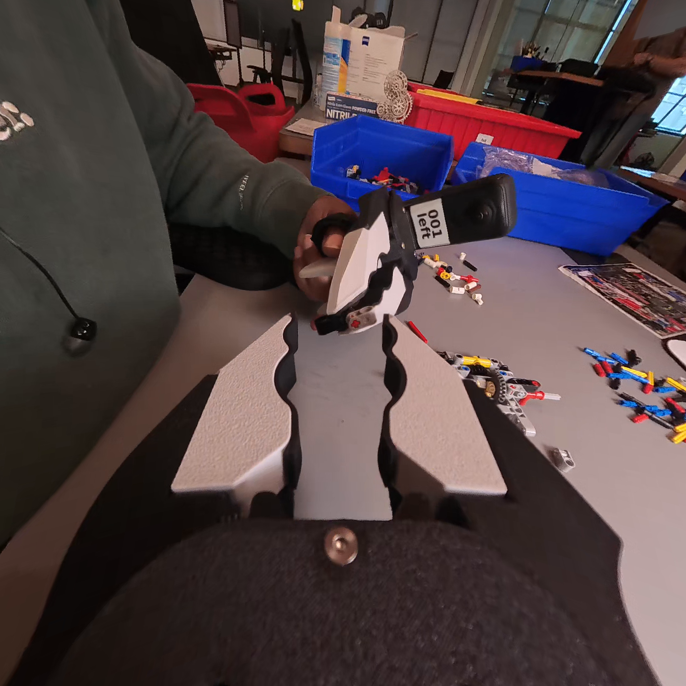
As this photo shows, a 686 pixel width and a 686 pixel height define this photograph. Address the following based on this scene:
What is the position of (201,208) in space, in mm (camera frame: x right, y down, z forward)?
(-161, -154, 329)

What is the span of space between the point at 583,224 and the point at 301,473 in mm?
604

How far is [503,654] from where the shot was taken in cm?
3.9

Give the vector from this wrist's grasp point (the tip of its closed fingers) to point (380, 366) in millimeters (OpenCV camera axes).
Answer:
(33, 35, 100)

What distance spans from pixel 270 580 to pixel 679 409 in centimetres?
39.2

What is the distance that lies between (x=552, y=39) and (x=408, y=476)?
809.2 centimetres

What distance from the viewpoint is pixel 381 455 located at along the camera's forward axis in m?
0.08

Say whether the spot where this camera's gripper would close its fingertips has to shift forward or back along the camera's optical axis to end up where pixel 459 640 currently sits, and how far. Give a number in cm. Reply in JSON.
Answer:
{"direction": "back", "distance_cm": 11.3}

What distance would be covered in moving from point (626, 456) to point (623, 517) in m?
0.06

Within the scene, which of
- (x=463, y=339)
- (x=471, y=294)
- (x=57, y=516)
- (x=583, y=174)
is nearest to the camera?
(x=57, y=516)

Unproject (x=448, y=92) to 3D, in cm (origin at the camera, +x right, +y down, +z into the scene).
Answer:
(44.3, -104.9, 120.7)

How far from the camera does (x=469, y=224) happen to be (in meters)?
0.23

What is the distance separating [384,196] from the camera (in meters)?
0.21

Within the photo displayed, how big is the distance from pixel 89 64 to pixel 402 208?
0.23m

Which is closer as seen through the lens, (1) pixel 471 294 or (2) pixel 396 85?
(1) pixel 471 294

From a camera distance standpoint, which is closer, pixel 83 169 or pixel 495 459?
pixel 495 459

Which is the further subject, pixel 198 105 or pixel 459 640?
pixel 198 105

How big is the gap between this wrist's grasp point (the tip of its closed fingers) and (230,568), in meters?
0.12

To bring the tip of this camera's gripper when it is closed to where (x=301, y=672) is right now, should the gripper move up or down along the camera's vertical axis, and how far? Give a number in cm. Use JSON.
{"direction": "down", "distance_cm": 5.7}

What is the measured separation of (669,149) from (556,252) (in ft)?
21.04

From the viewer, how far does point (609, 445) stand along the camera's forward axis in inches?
9.07

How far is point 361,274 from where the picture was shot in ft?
0.54

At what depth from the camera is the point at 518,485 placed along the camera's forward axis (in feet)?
0.21

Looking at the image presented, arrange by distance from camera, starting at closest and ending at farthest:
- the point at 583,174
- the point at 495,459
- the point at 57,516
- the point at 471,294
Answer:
the point at 495,459 → the point at 57,516 → the point at 471,294 → the point at 583,174

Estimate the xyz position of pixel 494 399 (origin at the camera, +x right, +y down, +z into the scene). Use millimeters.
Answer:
(119, 45, 227)

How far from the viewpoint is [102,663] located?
1.49 inches

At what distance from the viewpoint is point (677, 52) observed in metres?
2.20
